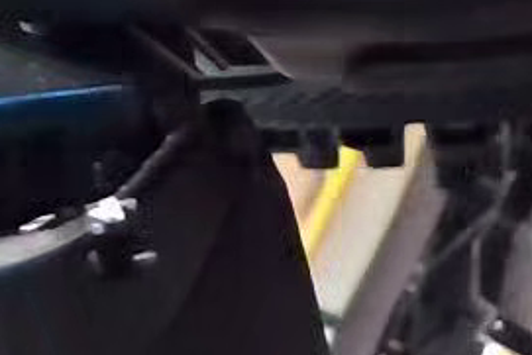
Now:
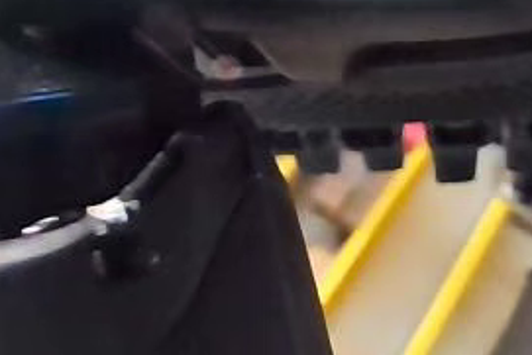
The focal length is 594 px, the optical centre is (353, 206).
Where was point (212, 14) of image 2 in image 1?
on the gripper
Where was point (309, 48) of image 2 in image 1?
on the gripper
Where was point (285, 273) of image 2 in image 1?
on the gripper
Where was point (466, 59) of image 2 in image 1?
on the gripper
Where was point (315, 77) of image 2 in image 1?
on the gripper
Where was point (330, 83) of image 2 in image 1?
on the gripper
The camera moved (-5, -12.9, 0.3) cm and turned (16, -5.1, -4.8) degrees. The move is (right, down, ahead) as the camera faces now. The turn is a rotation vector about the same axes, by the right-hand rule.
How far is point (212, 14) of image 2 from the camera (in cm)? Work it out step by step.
Match in image 1: it moves with the camera, so can't triangulate
Depth ≈ 5.8 cm
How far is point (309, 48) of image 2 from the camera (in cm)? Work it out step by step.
Match in image 1: it moves with the camera, so can't triangulate
Depth ≈ 6.2 cm
